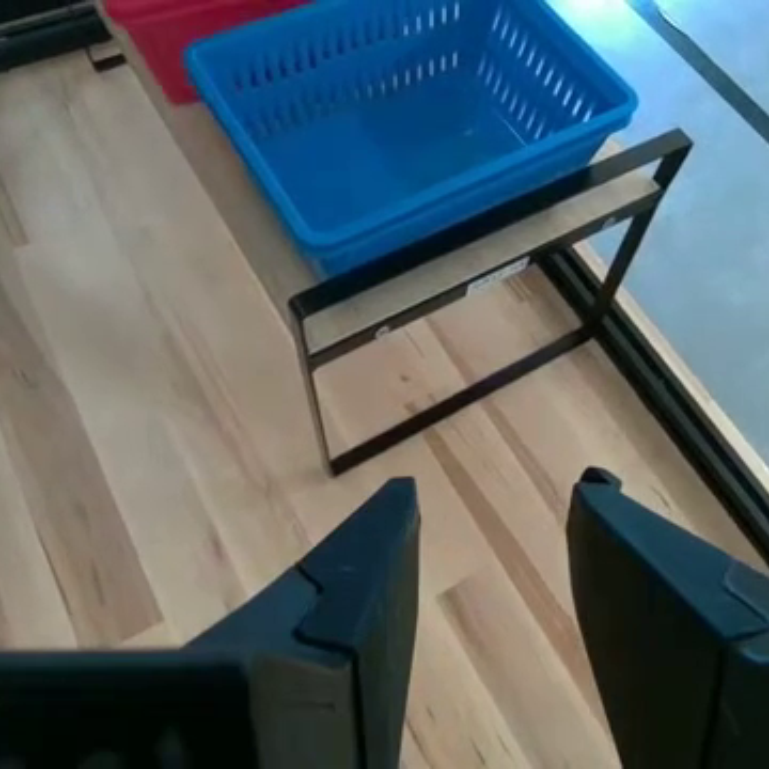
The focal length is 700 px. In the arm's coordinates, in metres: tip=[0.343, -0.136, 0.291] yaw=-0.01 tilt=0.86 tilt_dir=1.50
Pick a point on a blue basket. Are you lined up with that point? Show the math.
Blue basket: at (406, 107)
Where the gripper would land, going straight down: (419, 690)
Offset right in the picture: about -0.018 m
Offset up in the picture: about 0.259 m
Picture right, in the arm's axes = (cos(yaw), sin(yaw)) = (cos(-0.01), sin(-0.01)) = (1.000, -0.010)
Picture up, in the arm's axes = (-sin(yaw), cos(yaw)) = (0.010, 1.000)
Move = offset right * picture right + offset up * picture up = -0.018 * (1.000, -0.010) + 0.259 * (0.010, 1.000) = (-0.015, 0.259) m
New position = tip + move = (0.343, -0.136) + (-0.015, 0.259) = (0.328, 0.123) m
Length of the move = sqrt((-0.015)^2 + 0.259^2) = 0.259 m
Lined up (within 0.02 m)? 0.259 >= 0.02, so no
